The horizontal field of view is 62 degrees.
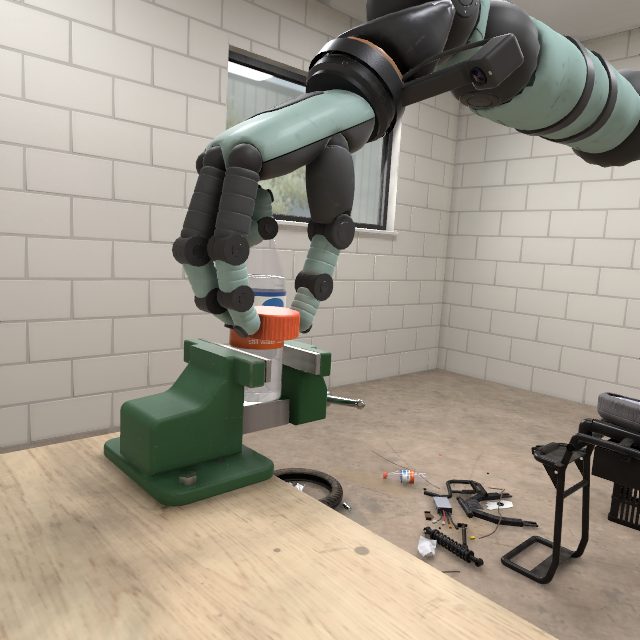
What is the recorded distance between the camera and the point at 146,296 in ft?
10.617

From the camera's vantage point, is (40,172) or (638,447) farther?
(40,172)

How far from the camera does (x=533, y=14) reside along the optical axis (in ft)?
12.522

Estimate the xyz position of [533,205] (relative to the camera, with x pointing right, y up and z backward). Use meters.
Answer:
(1.846, 0.990, -4.583)

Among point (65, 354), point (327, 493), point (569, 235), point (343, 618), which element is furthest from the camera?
point (569, 235)

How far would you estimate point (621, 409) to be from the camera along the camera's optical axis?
5.861ft

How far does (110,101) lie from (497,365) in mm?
3795

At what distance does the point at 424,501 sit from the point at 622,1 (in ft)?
11.573

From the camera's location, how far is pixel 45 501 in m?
0.483

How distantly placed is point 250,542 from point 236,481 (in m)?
0.095

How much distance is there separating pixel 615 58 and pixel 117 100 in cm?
364.6

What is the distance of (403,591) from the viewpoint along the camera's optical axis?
38.4cm

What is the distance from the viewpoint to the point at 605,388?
4.220 metres

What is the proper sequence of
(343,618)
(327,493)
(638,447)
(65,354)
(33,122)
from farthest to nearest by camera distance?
(65,354), (33,122), (327,493), (638,447), (343,618)

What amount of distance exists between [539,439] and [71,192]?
10.446 feet

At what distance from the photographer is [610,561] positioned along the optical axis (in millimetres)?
2068

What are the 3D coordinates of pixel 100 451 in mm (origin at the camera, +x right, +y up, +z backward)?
(-250, -150, -603)

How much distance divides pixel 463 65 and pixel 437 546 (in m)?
2.121

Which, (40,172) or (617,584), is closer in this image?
(617,584)

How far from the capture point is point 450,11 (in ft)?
1.072

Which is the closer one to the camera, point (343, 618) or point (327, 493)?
point (343, 618)

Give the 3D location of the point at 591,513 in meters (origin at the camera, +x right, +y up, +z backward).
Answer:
(1.258, -0.897, -2.457)

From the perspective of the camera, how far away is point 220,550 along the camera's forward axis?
16.61 inches
